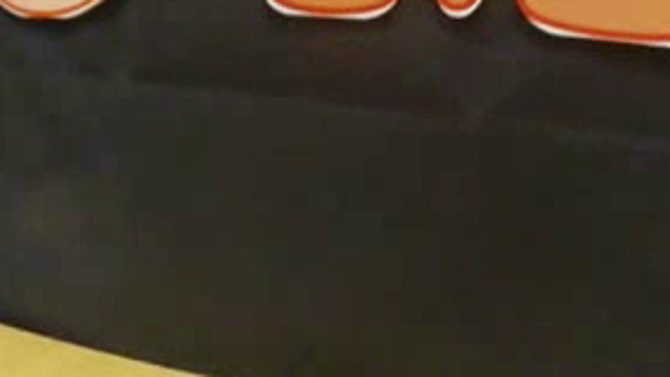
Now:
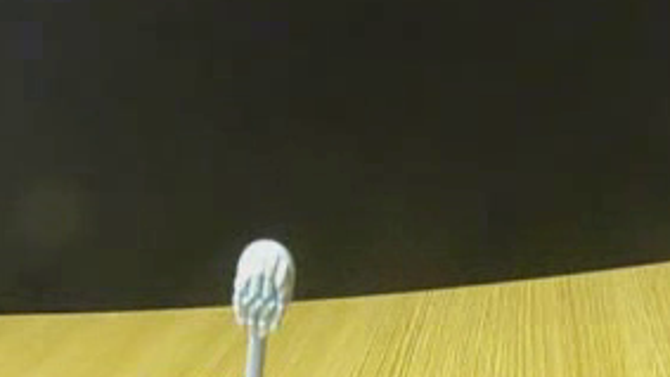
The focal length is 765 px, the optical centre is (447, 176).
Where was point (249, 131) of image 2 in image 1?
[400, 278]
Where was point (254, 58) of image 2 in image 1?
[426, 227]
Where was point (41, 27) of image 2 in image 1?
[248, 146]
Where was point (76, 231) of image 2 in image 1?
[212, 310]
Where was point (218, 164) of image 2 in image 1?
[364, 295]
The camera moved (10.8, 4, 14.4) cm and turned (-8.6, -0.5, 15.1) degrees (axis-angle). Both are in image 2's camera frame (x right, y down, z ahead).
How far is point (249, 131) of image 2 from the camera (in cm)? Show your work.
Same point in image 1: (400, 278)
Lens distortion: too large to triangulate
Estimated depth ≈ 47.8 cm
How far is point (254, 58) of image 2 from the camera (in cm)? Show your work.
Same point in image 1: (426, 227)
Lens distortion: too large to triangulate
Estimated depth ≈ 45.3 cm
